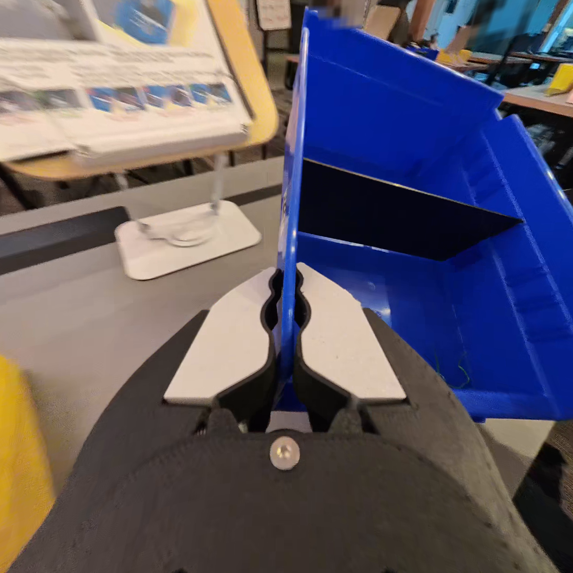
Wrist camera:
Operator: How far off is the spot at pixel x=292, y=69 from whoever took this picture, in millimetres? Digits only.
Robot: 2501
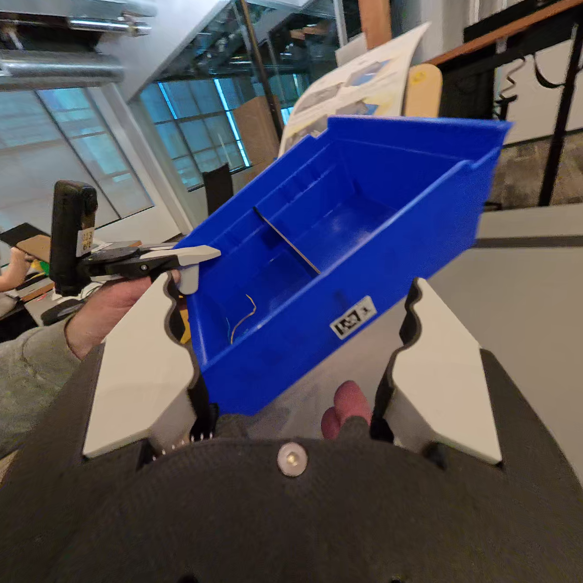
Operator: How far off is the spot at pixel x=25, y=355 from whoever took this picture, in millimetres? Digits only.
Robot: 274
